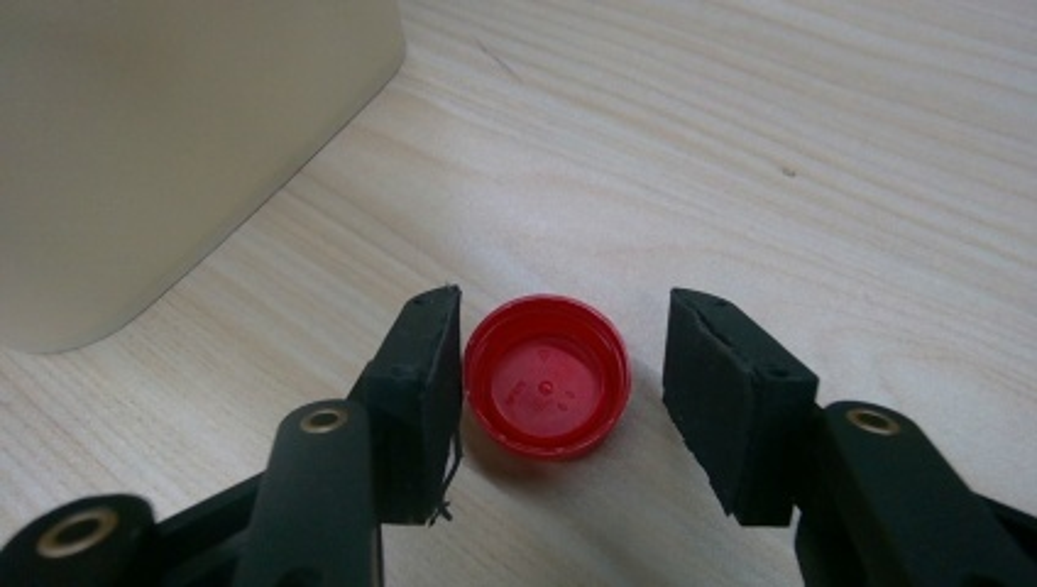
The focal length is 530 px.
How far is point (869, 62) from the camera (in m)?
0.16
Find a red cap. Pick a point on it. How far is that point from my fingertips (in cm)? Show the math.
Where the fingertips would meet: at (559, 324), depth ≈ 11.2 cm
Red cap: at (546, 353), depth ≈ 11.5 cm
Ahead = object depth − fingertip depth = 11.5 − 11.2 = 0.3 cm
Right of the fingertips ≈ -0.3 cm
Down from the fingertips ≈ 0.7 cm
Total distance = √(ahead² + right² + down²) = √(0.3² + (-0.3)² + 0.7²) = 0.8 cm
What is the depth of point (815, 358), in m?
0.12
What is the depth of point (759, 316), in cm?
12.0
